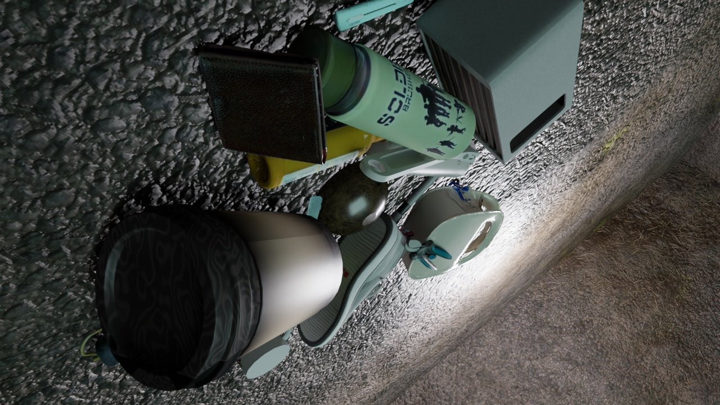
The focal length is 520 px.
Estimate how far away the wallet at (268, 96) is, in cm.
45.2
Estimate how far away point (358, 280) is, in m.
0.818
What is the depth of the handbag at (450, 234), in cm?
98.0
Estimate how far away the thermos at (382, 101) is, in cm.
53.4
